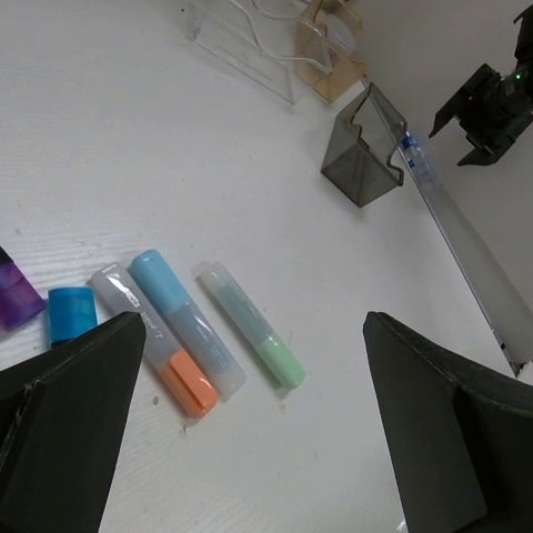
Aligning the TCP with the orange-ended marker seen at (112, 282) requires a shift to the left.
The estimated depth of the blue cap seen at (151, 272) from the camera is 297 mm.
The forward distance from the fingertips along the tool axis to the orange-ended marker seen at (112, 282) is 91 mm.
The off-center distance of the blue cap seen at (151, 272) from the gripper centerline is 75 mm to the left.
